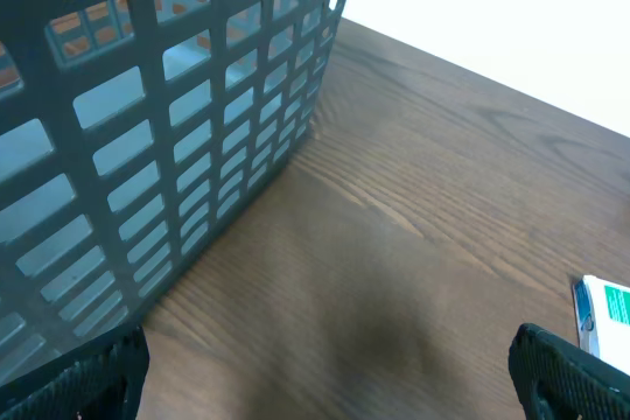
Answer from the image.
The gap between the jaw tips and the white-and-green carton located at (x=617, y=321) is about 313 mm.
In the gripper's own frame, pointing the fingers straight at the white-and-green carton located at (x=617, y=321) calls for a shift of 232 mm right and 138 mm down.
